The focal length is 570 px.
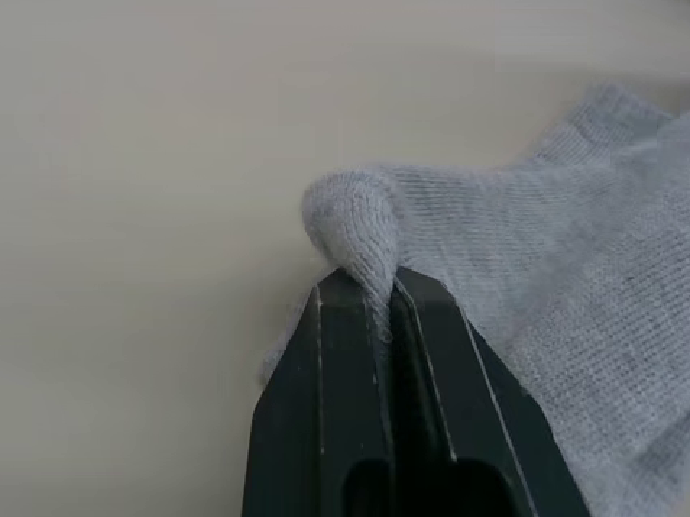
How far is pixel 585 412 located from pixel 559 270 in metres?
0.031

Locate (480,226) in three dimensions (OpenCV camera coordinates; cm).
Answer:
(2.7, -0.6, 11.4)

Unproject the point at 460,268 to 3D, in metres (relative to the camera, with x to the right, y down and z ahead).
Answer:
(0.021, 0.002, 0.108)

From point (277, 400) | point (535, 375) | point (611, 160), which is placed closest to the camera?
point (277, 400)

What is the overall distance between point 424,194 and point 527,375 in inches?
1.55

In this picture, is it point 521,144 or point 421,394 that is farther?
point 521,144

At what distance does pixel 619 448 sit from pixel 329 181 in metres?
0.061

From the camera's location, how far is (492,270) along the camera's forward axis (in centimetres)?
11.0

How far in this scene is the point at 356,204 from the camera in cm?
8.9

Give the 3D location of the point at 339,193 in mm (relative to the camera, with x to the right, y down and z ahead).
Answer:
(-1, -11, 93)

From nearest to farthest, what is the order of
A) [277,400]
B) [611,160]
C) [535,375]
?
1. [277,400]
2. [535,375]
3. [611,160]

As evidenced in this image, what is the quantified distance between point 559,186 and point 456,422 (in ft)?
0.264

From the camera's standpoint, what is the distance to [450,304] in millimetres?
75

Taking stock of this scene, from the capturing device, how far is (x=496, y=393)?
0.066 m

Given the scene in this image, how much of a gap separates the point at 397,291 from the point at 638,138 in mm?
114

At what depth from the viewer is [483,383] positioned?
66mm

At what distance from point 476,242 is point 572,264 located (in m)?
0.018

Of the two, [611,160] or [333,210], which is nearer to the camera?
[333,210]

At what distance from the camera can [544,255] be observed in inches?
4.50

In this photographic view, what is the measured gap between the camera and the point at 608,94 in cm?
17.4

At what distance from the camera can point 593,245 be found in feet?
0.365

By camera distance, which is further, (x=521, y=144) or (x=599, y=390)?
(x=521, y=144)

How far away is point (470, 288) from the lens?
106mm
